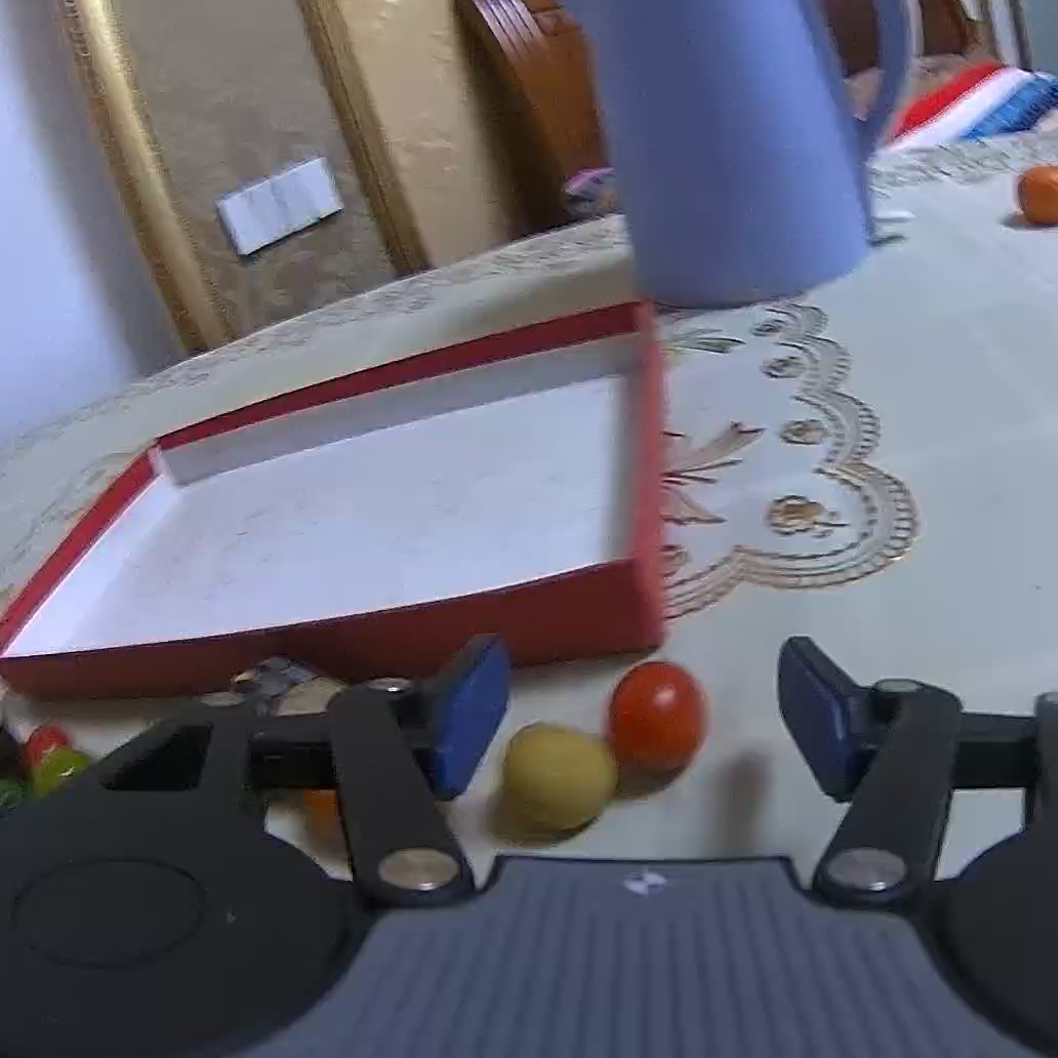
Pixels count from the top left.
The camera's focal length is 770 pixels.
If the gripper drifted off the tall blue kettle and ended up over the small orange near 1049,196, which way did it drift, right or left? right
With x increasing rightward in the image, would sorting the list [the red cherry tomato near 655,714, the small orange near 1049,196] by ascending x leave it unchanged? yes
Should the robot plan a narrower path for the red cherry tomato near 655,714 than for the tall blue kettle? yes
Sorting detections by x descending, would the tall blue kettle come after or before an object sitting exactly at the image centre? before
If a camera held a short fixed distance away must tile images to capture a whole object, which of the red cherry tomato near 655,714 or the tall blue kettle would need fewer tiles? the red cherry tomato
In a depth map where nearer surfaces are rendered brighter, which of the red cherry tomato near 655,714 or the small orange near 1049,196 would appear darker? the small orange
